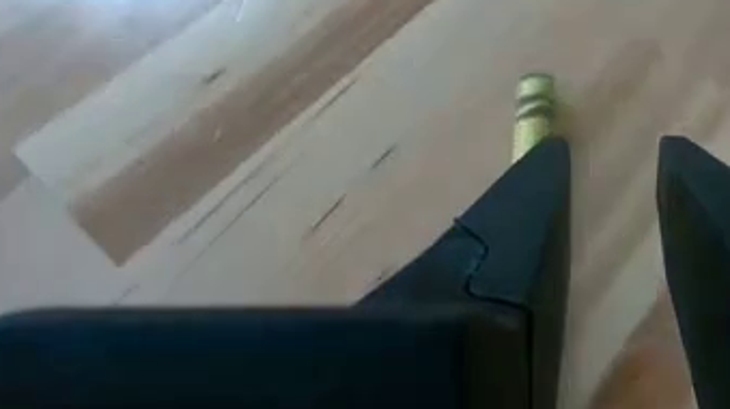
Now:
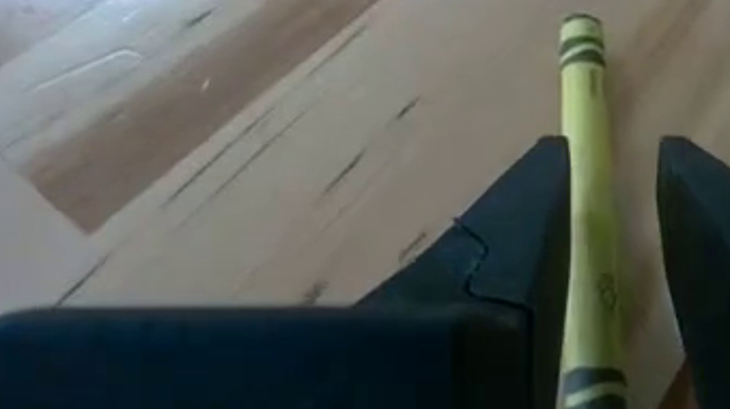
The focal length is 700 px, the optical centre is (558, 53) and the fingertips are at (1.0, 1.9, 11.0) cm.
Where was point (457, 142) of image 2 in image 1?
[424, 189]
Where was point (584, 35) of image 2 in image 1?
[538, 92]
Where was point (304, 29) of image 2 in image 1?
[302, 84]
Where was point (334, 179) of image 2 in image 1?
[318, 221]
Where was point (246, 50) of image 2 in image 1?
[252, 104]
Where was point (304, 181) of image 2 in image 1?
[294, 223]
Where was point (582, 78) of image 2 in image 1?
[533, 132]
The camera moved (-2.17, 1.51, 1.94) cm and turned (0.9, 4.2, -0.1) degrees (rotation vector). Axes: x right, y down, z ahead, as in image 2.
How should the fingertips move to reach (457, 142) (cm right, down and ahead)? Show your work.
In image 1: (424, 189)
Lens distortion: small
With the camera's turn undone = (424, 189) rotated by (-0.9, -4.2, 0.1) degrees = (369, 203)
Shift in x = 369 − 457 = -88 px
Pixels from centre = 369 − 558 = -189 px
Depth = (focal length × move right − pixels from centre × move ahead) ÷ shift = (700 × (-2.17) − (-189) × 1.94) ÷ (-88) = (-1519 − (-366.66)) ÷ (-88) = -1152.34 ÷ (-88) = 13.1 cm
Right of the camera = (x − centre x) × depth ÷ focal length = (457 − 558) × 13.1 ÷ 700 = -1.9 cm
Down from the camera = (y − centre y) × depth ÷ focal length = (142 − 53) × 13.1 ÷ 700 = 1.7 cm
Offset = (right, down, depth) − fingertips = (-1.9, 1.7, 13.1) − (1.0, 1.9, 11.0) = (-2.9, -0.2, 2.1) cm
Between the fingers? no
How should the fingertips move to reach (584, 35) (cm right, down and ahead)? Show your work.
In image 1: (538, 92)
Lens distortion: small
With the camera's turn undone = (538, 92) rotated by (-0.9, -4.2, 0.1) degrees = (486, 103)
Shift in x = 486 − 584 = -98 px
Pixels from centre = 486 − 558 = -72 px
Depth = (focal length × move right − pixels from centre × move ahead) ÷ shift = (700 × (-2.17) − (-72) × 1.94) ÷ (-98) = (-1519 − (-139.68)) ÷ (-98) = -1379.32 ÷ (-98) = 14.1 cm
Right of the camera = (x − centre x) × depth ÷ focal length = (584 − 558) × 14.1 ÷ 700 = 0.5 cm
Down from the camera = (y − centre y) × depth ÷ focal length = (35 − 53) × 14.1 ÷ 700 = -0.4 cm
Offset = (right, down, depth) − fingertips = (0.5, -0.4, 14.1) − (1.0, 1.9, 11.0) = (-0.5, -2.3, 3.1) cm
Between the fingers? no
